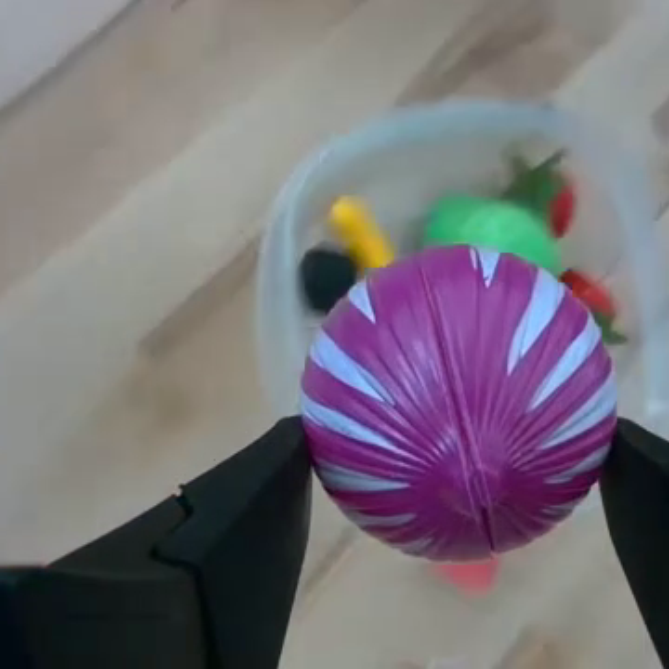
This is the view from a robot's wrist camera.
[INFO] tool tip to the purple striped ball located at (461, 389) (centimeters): 1.8
